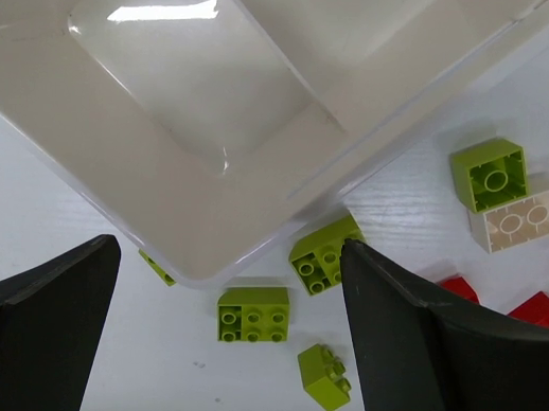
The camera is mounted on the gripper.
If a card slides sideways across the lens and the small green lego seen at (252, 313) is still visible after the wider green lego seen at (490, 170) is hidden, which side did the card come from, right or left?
right
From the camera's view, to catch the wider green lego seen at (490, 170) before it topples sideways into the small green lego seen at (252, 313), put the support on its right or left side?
left
